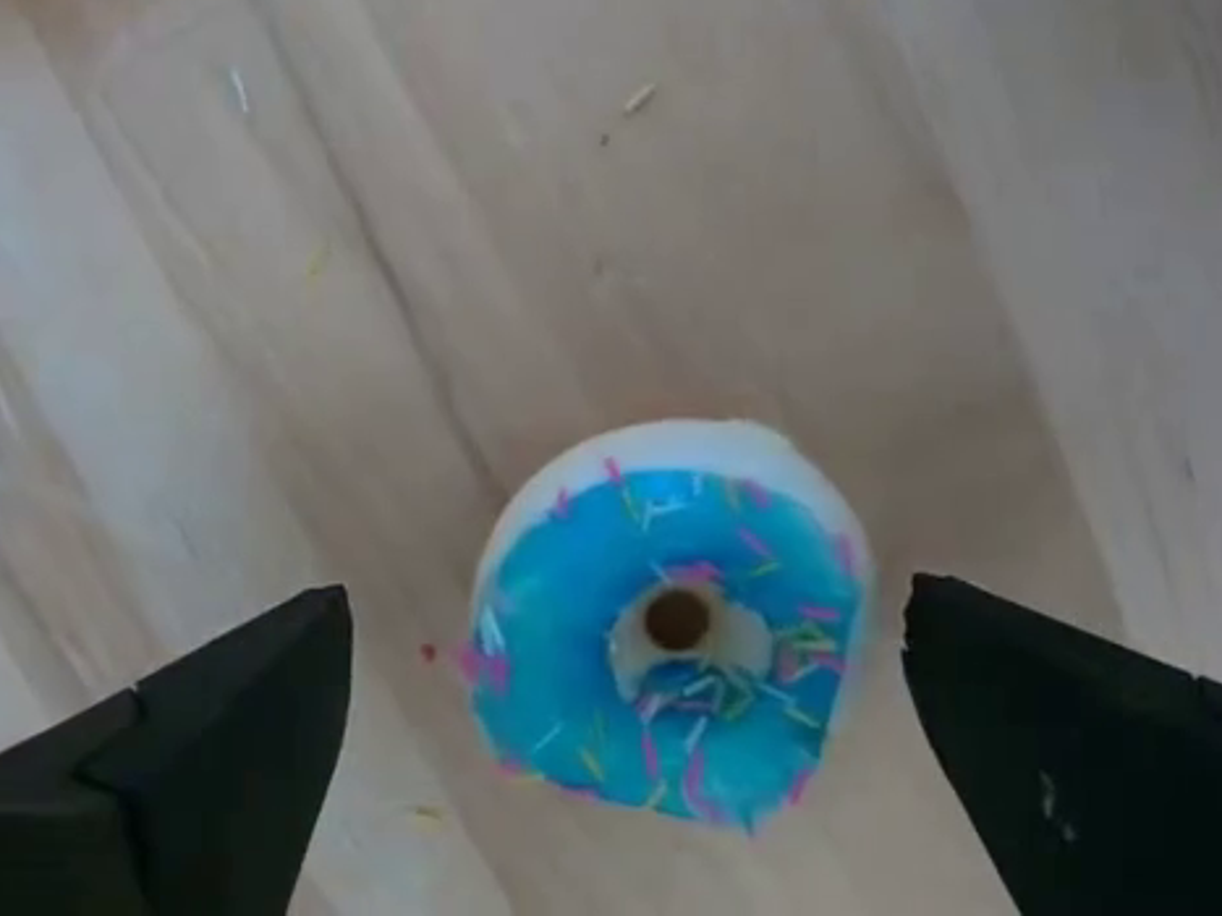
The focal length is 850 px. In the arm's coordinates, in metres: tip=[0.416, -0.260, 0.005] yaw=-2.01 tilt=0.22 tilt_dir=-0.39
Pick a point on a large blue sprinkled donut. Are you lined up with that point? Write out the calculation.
Large blue sprinkled donut: at (616, 548)
Going straight down, the gripper lands at: (621, 601)
Error right in the picture ≈ -0.002 m
Error up in the picture ≈ 0.010 m
Picture right, in the arm's axes = (cos(yaw), sin(yaw)) = (cos(-2.01), sin(-2.01)) = (-0.425, -0.905)
Picture up, in the arm's axes = (-sin(yaw), cos(yaw)) = (0.905, -0.425)
Move = error right × picture right + error up × picture up = -0.002 × (-0.425, -0.905) + 0.010 × (0.905, -0.425) = (0.010, -0.002) m
Target = tip + move = (0.416, -0.260) + (0.010, -0.002) = (0.426, -0.262) m
Distance to move = √(0.010² + (-0.002)²) = 0.010 m
Lined up (within 0.02 m)? 0.010 < 0.02, so yes
